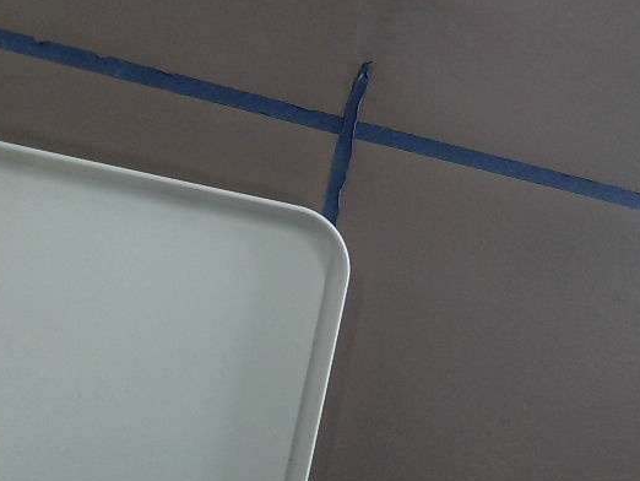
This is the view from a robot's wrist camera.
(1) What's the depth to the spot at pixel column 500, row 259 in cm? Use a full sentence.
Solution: The spot at pixel column 500, row 259 has a depth from the camera of 33.5 cm.
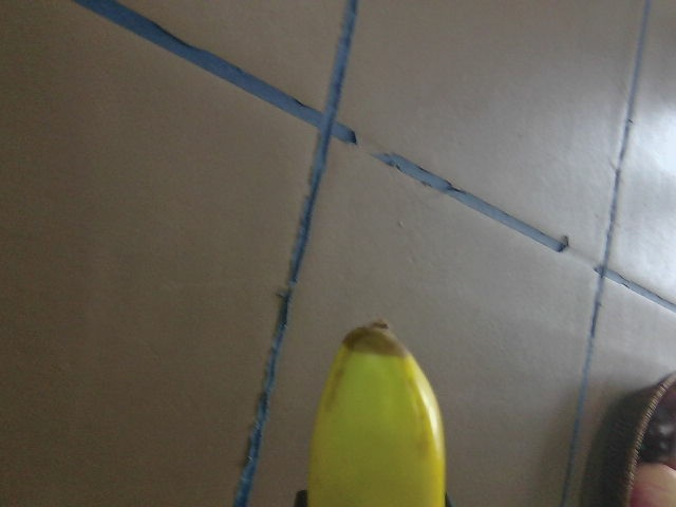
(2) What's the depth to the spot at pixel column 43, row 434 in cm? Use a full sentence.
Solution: The spot at pixel column 43, row 434 has a depth from the camera of 23.6 cm.
